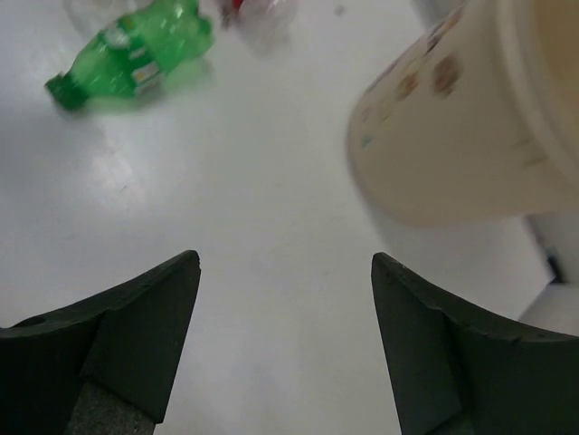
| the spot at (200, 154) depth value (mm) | 363 |
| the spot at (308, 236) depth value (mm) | 398 |
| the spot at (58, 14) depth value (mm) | 328 |
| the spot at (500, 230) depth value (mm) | 515 |
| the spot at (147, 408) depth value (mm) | 102 |
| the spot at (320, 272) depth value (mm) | 398 |
